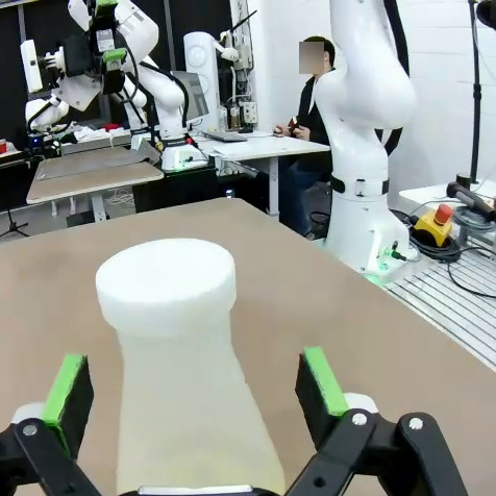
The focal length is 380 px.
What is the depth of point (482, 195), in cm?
88.1
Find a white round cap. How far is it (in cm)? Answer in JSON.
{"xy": [158, 286], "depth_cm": 12.7}
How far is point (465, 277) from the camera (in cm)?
64.6
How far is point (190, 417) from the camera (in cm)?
13.7
